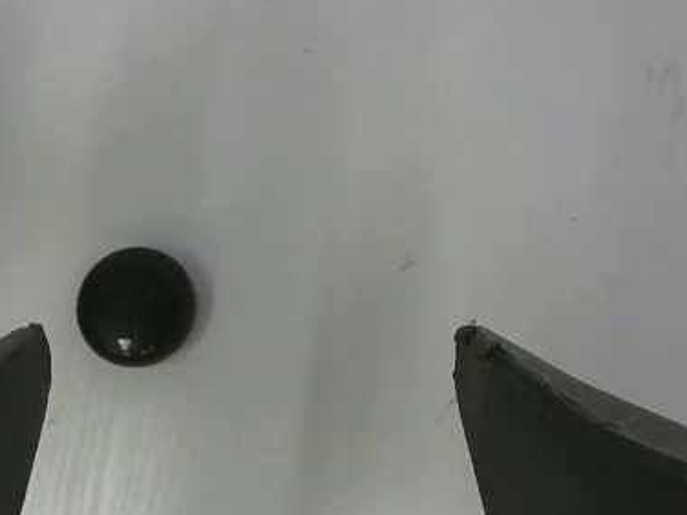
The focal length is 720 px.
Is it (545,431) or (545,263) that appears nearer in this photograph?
(545,431)

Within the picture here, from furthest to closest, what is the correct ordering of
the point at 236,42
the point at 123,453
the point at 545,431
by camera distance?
the point at 236,42 > the point at 123,453 > the point at 545,431

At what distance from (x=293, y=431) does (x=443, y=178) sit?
4.84 inches

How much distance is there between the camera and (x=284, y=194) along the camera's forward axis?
306 millimetres

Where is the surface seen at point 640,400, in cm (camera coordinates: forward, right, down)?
(29.0, 11.4, 5.6)

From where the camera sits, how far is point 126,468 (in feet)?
0.909

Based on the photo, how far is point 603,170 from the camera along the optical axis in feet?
1.025

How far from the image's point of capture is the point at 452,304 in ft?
0.974

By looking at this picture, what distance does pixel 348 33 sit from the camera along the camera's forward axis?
32.5cm

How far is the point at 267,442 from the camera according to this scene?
28.2cm

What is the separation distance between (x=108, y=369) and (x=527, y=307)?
0.566 ft

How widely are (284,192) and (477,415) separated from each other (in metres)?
0.185

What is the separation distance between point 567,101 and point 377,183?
9.0 cm

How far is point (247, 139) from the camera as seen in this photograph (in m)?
0.312

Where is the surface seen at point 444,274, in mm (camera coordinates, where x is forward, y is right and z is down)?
(300, 41, 7)

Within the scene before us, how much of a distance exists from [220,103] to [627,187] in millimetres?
177

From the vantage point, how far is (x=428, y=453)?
0.283 metres

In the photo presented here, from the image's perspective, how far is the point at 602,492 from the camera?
91 millimetres

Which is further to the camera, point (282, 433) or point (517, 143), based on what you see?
point (517, 143)

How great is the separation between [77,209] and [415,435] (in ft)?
0.563

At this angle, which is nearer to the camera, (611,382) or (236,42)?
(611,382)

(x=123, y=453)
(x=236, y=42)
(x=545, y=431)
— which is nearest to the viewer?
(x=545, y=431)

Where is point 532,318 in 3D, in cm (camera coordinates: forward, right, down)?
(29.7, 7.5, 2.5)
